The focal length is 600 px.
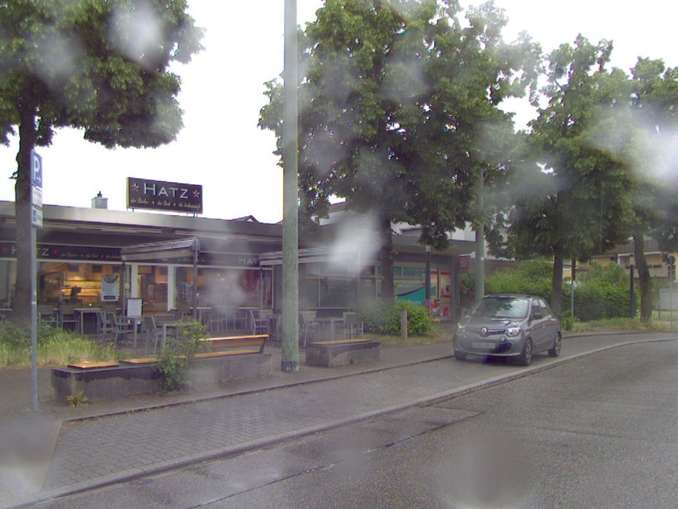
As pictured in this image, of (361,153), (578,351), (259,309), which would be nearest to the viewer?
(578,351)

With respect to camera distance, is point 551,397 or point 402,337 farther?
point 402,337

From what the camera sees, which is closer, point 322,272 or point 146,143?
point 146,143

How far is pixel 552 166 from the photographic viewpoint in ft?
80.9

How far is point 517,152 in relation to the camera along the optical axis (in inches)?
964

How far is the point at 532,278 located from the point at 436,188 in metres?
18.8

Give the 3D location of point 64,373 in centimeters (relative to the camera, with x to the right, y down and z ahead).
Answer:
(-365, 151, 750)

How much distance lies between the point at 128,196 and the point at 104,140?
11.9 feet

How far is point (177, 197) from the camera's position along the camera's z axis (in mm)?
20343

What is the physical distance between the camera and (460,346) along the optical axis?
14.3 m

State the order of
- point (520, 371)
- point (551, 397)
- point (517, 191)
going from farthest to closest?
1. point (517, 191)
2. point (520, 371)
3. point (551, 397)

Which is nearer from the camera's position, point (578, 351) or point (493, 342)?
point (493, 342)

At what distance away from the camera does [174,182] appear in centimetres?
2045

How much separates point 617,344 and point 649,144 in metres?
9.48

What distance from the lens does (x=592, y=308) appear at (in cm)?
3725

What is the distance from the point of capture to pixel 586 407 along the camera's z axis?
853 centimetres

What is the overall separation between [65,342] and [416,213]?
11907 millimetres

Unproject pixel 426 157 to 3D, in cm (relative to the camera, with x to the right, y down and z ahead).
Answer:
(260, -286, 1913)

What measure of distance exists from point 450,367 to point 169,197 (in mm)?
12084

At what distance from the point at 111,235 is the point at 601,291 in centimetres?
2978

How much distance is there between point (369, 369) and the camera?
11.8 metres

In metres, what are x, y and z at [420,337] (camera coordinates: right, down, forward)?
(2.39, 2.39, 18.38)

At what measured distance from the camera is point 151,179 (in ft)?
65.2
